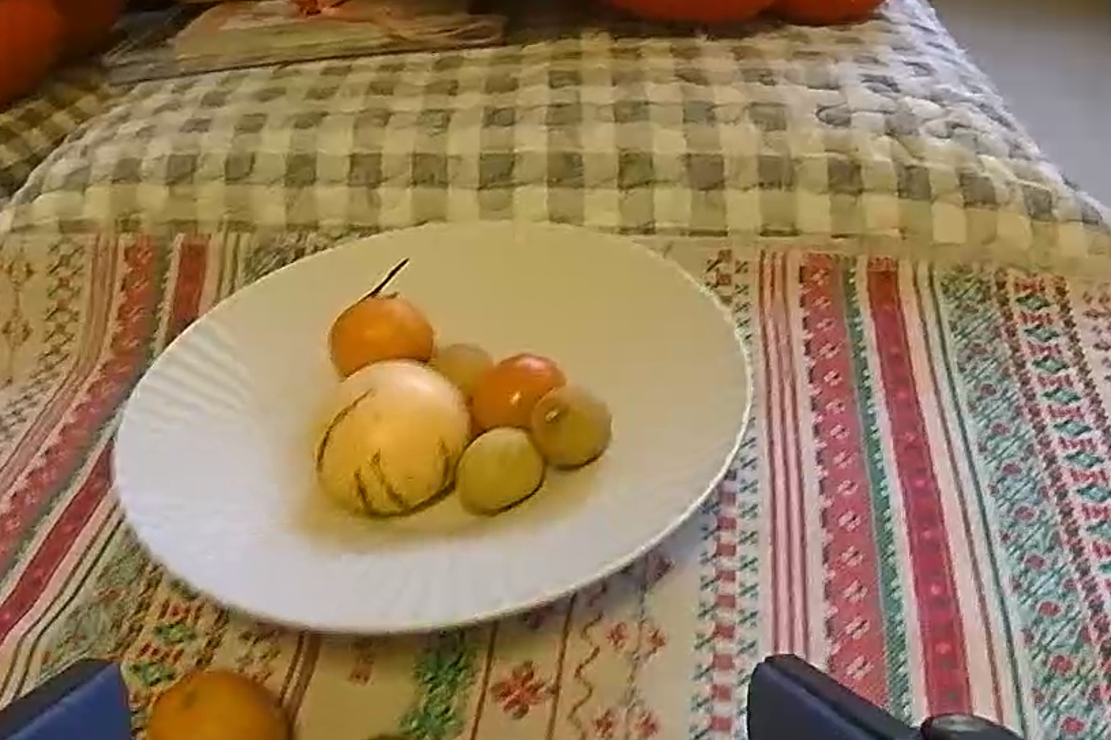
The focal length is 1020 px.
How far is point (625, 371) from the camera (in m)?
0.351
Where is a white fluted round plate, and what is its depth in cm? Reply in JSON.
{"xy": [229, 462], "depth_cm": 35.1}
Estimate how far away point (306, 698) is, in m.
0.297
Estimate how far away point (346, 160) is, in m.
0.456
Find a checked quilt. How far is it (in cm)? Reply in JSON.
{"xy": [515, 149], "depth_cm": 44.2}
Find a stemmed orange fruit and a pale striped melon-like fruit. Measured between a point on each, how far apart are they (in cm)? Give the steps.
Stemmed orange fruit: at (382, 333), depth: about 36.2 cm
Pale striped melon-like fruit: at (393, 435), depth: about 32.4 cm
Gap across the image: about 3.7 cm
Depth gap = 36.2 - 32.4 = 3.8 cm
Straight-line distance = sqrt(gap across the image^2 + depth gap^2) = sqrt(3.7^2 + 3.8^2) = 5.3 cm
